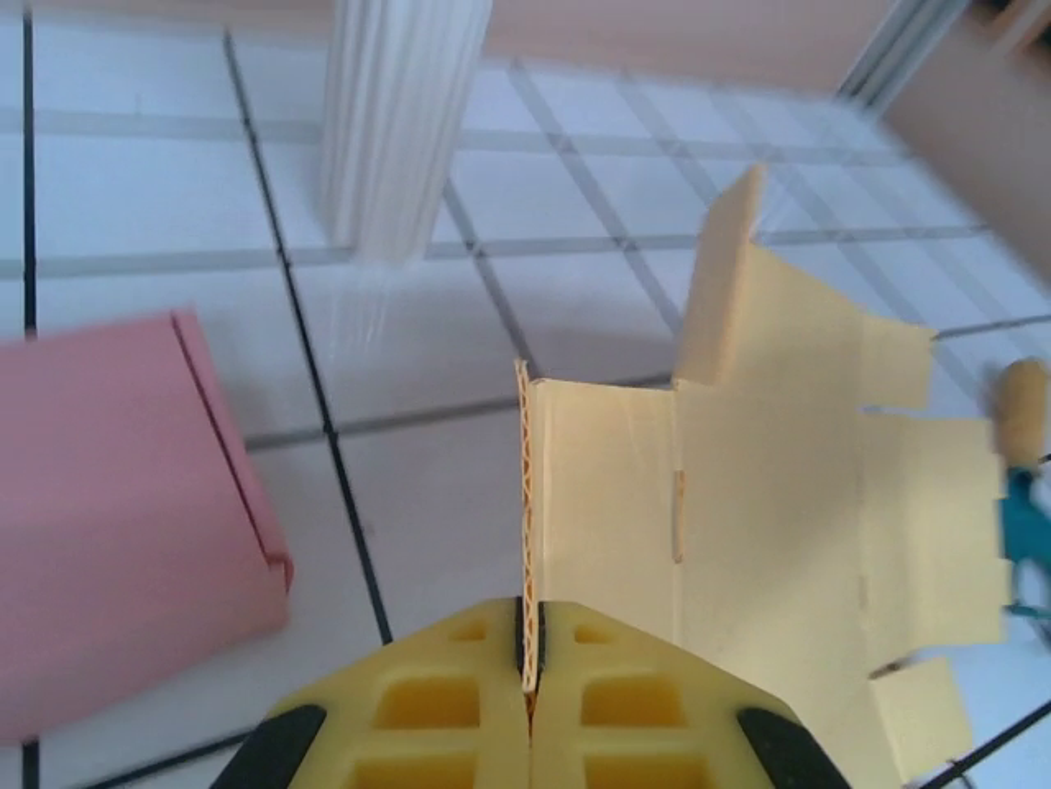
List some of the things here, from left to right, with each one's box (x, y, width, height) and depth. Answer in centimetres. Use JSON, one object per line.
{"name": "pink box", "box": [0, 314, 292, 429], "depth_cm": 17.6}
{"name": "white fluted column", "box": [322, 0, 169, 263], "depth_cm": 24.5}

